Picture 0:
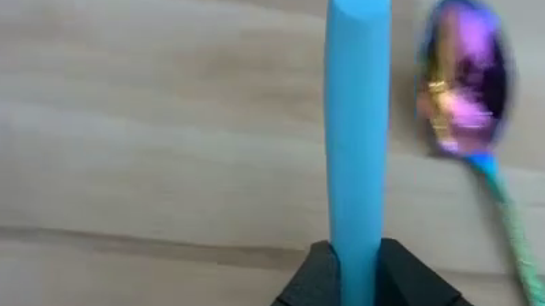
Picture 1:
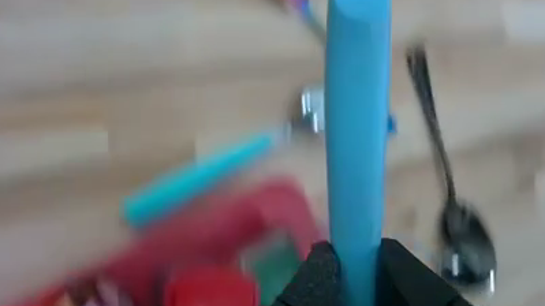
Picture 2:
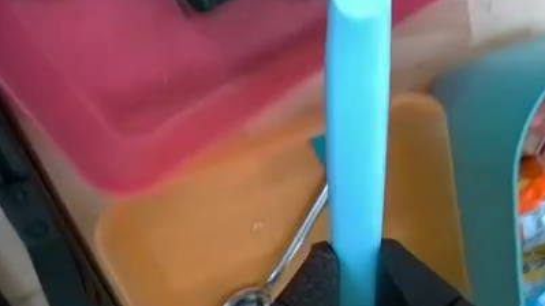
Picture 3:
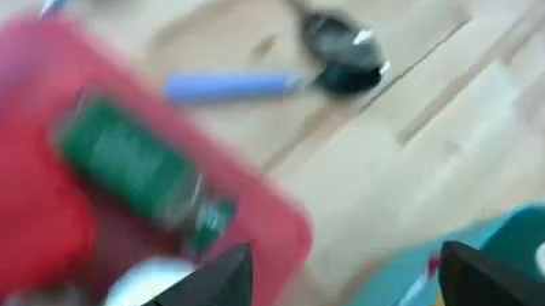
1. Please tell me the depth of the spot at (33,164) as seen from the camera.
Roughly 19.4 centimetres.
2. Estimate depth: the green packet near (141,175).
About 24.5 centimetres.
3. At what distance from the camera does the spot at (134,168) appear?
Its depth is about 24.5 centimetres.
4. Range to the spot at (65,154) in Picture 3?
It's 23.5 centimetres away.
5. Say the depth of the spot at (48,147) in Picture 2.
Somewhere near 26.1 centimetres.
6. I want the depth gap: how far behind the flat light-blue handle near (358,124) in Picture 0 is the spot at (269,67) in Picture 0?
The spot at (269,67) in Picture 0 is 6.9 centimetres farther back.
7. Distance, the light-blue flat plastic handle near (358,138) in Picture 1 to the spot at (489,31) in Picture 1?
Around 39.1 centimetres, point to point.
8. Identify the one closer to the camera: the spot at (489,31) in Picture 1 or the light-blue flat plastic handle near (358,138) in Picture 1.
The light-blue flat plastic handle near (358,138) in Picture 1, it seems.
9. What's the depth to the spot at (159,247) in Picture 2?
Maybe 28.7 centimetres.
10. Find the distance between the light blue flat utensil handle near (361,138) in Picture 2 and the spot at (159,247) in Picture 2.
I get 22.9 centimetres.
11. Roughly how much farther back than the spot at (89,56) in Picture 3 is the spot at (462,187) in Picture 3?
My estimate is 13.0 centimetres.
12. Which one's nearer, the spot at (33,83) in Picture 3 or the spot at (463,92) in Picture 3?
The spot at (33,83) in Picture 3 is closest.
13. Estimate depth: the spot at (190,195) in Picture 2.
It's about 28.6 centimetres away.
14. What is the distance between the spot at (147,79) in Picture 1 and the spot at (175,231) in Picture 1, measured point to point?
Around 10.4 centimetres, point to point.
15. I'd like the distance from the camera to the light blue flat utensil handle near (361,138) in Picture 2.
8.7 centimetres, roughly.
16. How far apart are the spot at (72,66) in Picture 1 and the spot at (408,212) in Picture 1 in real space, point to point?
About 27.3 centimetres, straight-line.
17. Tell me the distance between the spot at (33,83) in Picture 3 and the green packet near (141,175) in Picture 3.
Approximately 7.7 centimetres.
